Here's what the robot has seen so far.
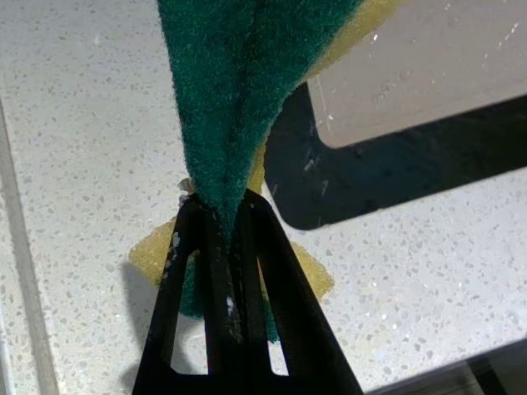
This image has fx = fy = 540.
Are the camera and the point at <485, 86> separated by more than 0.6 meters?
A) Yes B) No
B
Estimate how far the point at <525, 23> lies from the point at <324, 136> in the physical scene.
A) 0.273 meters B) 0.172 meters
B
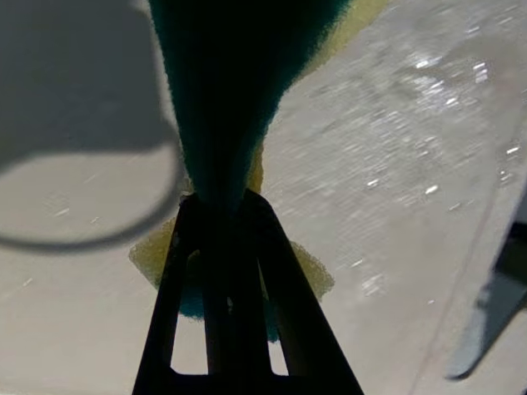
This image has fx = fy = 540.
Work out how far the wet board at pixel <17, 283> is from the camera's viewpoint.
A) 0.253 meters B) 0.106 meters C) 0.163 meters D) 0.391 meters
A
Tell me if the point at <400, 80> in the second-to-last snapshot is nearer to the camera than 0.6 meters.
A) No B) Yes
B
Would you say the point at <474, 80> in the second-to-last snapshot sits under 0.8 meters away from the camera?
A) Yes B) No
A
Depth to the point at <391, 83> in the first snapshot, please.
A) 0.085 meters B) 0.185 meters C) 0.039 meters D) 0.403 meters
D
